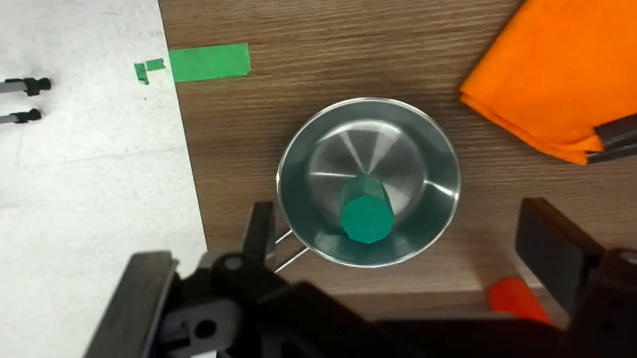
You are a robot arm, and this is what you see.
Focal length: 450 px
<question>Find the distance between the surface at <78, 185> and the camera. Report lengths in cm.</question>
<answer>Close to 111.8 centimetres.</answer>
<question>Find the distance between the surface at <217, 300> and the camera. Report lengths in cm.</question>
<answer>Close to 11.1 centimetres.</answer>
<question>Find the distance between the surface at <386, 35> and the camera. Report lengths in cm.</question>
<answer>Close to 31.5 centimetres.</answer>
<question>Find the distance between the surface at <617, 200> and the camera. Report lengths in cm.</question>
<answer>Close to 34.7 centimetres.</answer>
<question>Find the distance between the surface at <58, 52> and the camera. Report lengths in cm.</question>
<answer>Close to 99.6 centimetres.</answer>
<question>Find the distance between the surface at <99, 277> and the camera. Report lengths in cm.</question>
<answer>Close to 121.7 centimetres.</answer>
